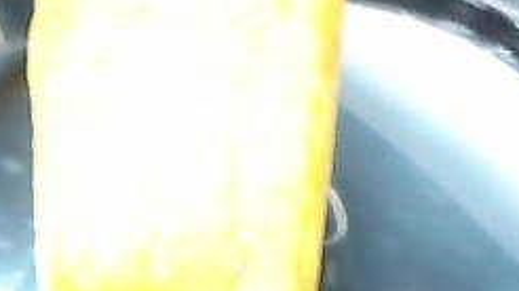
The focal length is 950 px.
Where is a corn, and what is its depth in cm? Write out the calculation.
Position in the image: (184, 273)
Opposite edges: (39, 270), (319, 270)
Size in the image = 319 - 39 = 280 px
Physical size ≈ 3.2 cm
Depth = focal length * physical size / size in the image = 950 * 3.2 / 280 = 10.9 cm
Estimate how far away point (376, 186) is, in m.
0.176
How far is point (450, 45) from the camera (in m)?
0.177
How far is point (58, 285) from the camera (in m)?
0.108
